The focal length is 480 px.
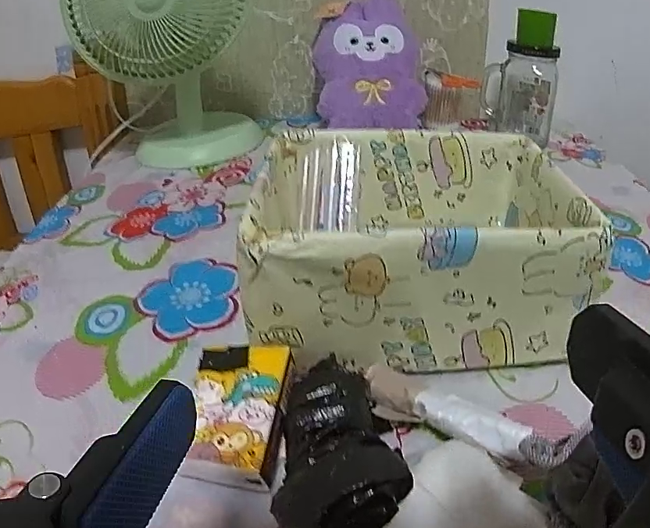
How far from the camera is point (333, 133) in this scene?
0.343 meters

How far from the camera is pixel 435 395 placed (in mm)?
234

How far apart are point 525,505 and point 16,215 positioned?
0.938 metres

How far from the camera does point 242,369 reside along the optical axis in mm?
242

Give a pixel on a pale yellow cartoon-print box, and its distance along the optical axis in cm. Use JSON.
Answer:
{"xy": [426, 304], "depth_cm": 23.9}

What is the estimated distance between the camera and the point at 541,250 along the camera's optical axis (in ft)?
0.720

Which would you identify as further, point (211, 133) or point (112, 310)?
point (211, 133)

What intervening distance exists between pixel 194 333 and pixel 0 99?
25.62 inches

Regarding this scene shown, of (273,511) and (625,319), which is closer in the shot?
(625,319)

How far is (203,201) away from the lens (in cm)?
47.9

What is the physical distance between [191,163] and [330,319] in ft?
1.256

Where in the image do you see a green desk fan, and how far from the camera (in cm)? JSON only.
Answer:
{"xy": [161, 15], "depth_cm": 42.0}

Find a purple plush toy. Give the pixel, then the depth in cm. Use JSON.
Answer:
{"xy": [372, 69], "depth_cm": 55.6}

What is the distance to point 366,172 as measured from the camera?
0.354m

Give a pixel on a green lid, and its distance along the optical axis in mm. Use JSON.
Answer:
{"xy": [537, 29], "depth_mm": 503}

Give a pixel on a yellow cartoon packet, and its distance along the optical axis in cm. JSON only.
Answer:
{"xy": [239, 405], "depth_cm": 22.1}

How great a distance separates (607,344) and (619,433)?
0.023m

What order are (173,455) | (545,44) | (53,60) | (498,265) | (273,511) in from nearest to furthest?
(173,455) → (273,511) → (498,265) → (545,44) → (53,60)

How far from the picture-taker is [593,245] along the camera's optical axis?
219 mm

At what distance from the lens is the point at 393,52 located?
0.563m

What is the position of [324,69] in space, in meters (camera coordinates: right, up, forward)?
(-0.005, 0.250, 0.587)

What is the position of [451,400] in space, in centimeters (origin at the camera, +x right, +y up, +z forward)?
(6.4, -7.2, 23.8)
